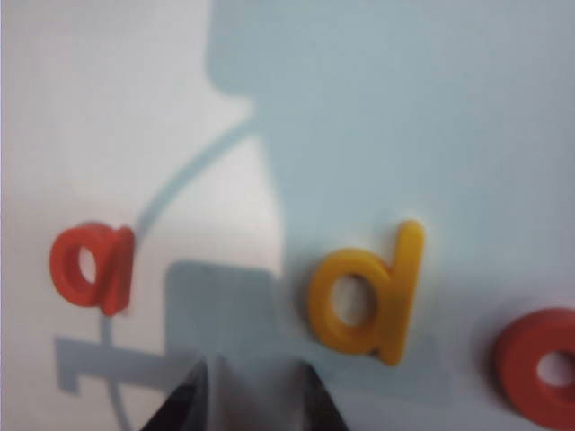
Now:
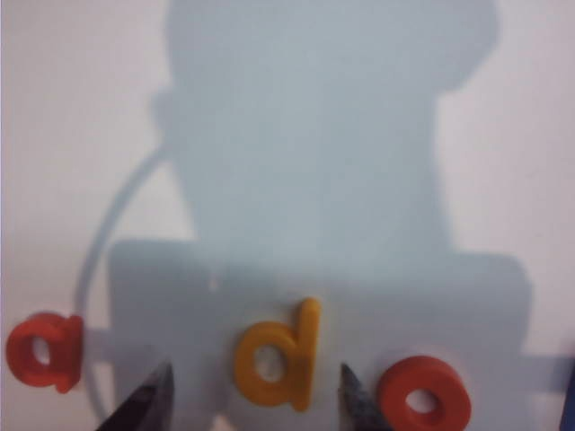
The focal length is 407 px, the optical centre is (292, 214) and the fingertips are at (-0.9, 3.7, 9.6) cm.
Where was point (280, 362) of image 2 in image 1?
[367, 301]
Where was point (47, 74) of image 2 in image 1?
out of view
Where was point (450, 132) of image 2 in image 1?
out of view
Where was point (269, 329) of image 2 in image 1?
[356, 255]
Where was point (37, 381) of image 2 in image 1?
[80, 299]
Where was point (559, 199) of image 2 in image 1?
out of view
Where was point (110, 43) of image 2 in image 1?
out of view
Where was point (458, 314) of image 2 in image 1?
out of view
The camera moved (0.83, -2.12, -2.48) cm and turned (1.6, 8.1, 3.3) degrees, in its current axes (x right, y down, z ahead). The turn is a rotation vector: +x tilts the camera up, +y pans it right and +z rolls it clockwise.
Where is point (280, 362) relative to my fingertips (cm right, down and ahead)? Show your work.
Match in image 1: (367, 301)
Lens distortion: small
Corrected for the turn = (367, 301) rotated by (-1.6, -8.1, -3.3) degrees = (314, 309)
Parallax in y = 309 - 362 = -53 px
Pixels from centre = 309 - 214 = 95 px
Depth = (focal length * move down - pixels from centre * move ahead) / parallax = (407 * (-2.12) - 95 * (-2.48)) / (-53) = (-862.84 - (-235.6)) / (-53) = -627.24 / (-53) = 11.8 cm
Right of the camera = (x - centre x) * depth / focal length = (280 - 292) * 11.8 / 407 = -0.3 cm
Down from the camera = (y - centre y) * depth / focal length = (362 - 214) * 11.8 / 407 = 4.3 cm
Offset = (right, down, depth) - fingertips = (-0.3, 4.3, 11.8) - (-0.9, 3.7, 9.6) = (0.6, 0.6, 2.2) cm
Between the fingers? no
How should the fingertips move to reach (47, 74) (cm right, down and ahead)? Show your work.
Match in image 1: out of view, so can't triangulate
Depth by eye: about 11.1 cm
Right of the camera = (x - centre x) * depth / focal length = (47 - 292) * 11.1 / 407 = -6.7 cm
Down from the camera = (y - centre y) * depth / focal length = (74 - 214) * 11.1 / 407 = -3.8 cm
Offset = (right, down, depth) - fingertips = (-6.7, -3.8, 11.1) - (-0.9, 3.7, 9.6) = (-5.8, -7.5, 1.5) cm
Between the fingers? no
